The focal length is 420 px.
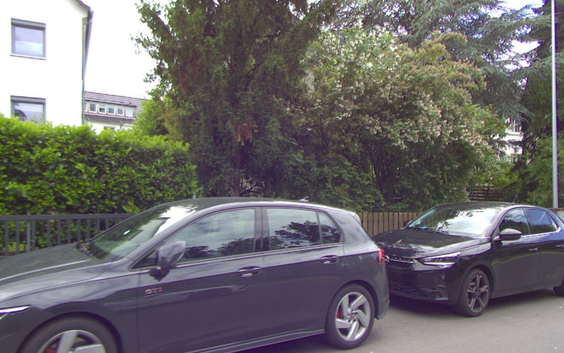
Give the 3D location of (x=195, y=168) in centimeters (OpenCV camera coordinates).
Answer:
(-154, -14, 744)

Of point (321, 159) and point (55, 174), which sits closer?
point (55, 174)

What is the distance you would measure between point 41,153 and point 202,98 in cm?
246

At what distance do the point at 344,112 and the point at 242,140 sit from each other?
202 centimetres

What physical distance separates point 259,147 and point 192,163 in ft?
3.95

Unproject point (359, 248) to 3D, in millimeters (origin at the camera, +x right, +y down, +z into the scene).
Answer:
(798, 719, 4381)

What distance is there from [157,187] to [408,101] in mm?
5899

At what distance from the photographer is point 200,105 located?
659 cm

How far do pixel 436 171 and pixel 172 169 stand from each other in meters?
6.48

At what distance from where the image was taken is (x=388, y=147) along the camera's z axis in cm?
948

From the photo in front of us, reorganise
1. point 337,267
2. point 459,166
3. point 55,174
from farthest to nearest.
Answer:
1. point 459,166
2. point 55,174
3. point 337,267

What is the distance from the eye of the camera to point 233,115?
23.9ft

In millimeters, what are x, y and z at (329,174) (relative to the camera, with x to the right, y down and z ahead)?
(984, -29, 8960)

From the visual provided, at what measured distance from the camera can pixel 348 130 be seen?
9.71 meters

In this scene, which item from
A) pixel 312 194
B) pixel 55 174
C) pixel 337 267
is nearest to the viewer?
pixel 337 267

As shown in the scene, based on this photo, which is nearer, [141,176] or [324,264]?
[324,264]

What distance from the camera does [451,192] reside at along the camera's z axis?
1090 cm

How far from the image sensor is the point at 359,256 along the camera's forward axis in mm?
4328

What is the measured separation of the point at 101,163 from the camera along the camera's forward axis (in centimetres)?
628

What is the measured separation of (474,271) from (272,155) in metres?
3.82

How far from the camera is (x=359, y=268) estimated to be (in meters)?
4.41

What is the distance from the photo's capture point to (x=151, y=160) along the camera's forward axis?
6727 millimetres

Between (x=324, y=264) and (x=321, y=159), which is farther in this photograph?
(x=321, y=159)
